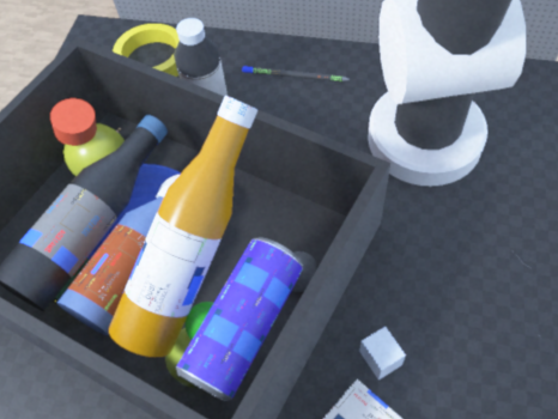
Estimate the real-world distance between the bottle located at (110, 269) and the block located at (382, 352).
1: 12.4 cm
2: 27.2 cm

2

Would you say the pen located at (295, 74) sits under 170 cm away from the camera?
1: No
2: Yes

2

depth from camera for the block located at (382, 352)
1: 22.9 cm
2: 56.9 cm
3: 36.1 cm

2

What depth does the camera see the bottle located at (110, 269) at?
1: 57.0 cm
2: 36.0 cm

1

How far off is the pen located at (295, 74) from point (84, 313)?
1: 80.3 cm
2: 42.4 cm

2

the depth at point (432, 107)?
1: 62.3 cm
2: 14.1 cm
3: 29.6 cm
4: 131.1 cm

1

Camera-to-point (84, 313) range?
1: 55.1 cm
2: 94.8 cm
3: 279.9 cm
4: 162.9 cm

1

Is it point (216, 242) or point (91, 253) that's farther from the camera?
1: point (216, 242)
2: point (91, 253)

2

